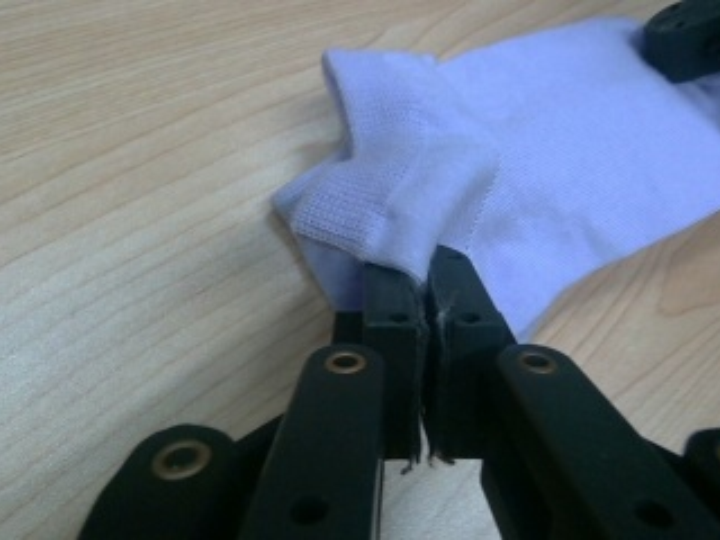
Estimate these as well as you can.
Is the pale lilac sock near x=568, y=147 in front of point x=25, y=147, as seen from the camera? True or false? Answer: False.
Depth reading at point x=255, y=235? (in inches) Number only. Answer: 5.0
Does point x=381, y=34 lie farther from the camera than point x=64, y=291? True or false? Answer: True.
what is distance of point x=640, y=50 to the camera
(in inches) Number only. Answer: 7.3
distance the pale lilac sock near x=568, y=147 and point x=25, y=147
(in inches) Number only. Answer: 5.9
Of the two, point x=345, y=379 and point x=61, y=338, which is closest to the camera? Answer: point x=345, y=379
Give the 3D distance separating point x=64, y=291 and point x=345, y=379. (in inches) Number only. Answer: 3.1
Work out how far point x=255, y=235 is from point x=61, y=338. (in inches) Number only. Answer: 1.9
